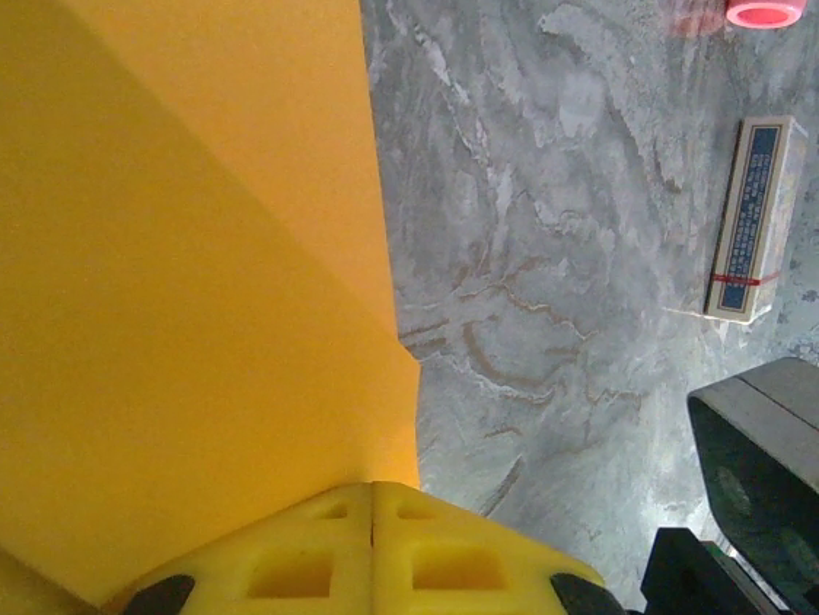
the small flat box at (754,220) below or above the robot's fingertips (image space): above
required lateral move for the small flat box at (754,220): right
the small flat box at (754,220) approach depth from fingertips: 170 mm
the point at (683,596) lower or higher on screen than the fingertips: lower
